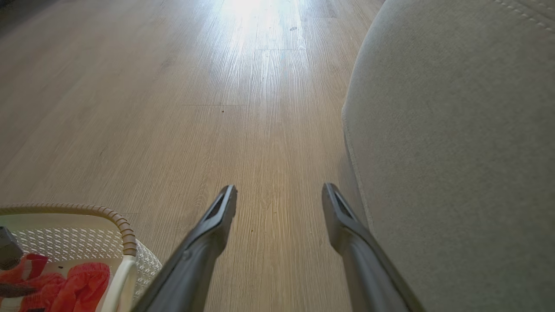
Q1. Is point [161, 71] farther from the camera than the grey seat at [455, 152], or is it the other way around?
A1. I think point [161, 71].

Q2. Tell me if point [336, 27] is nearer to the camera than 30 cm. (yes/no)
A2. no

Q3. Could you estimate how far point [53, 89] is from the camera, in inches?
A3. Estimated at 24.7 in.

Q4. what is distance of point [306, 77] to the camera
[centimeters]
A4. Its depth is about 63.9 cm.

